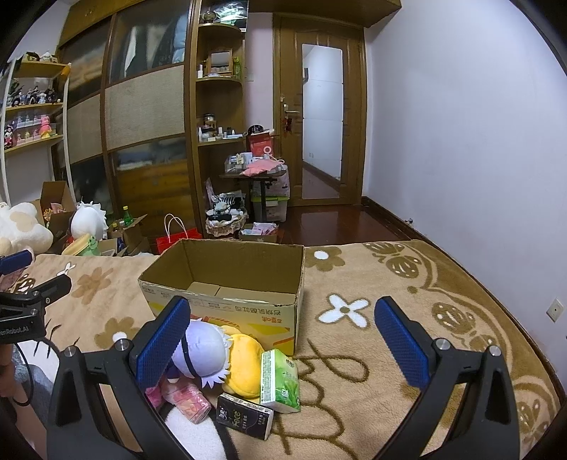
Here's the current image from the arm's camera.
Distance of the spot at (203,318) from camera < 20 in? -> Yes.
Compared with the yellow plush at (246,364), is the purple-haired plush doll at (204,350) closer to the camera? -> Yes.
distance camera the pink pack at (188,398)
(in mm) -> 197 mm.
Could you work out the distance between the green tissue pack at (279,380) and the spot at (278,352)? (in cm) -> 4.0 cm.
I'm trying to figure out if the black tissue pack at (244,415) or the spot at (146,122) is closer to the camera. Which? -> The black tissue pack at (244,415).
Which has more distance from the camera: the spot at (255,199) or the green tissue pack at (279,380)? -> The spot at (255,199).
